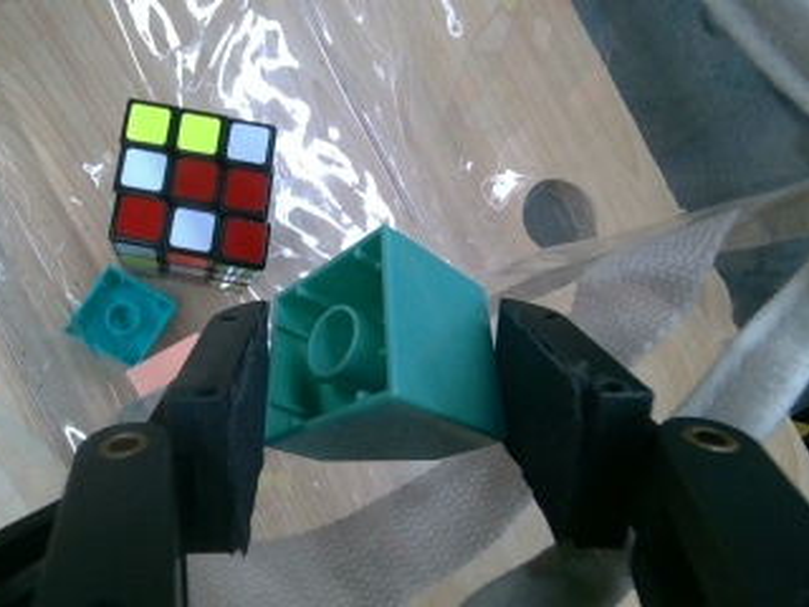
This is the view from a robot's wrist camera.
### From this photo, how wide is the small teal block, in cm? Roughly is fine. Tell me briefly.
A gripper closing on the small teal block needs an opening of about 3 cm.

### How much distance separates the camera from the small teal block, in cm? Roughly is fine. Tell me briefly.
In this image, the depth of the small teal block is roughly 24 cm.

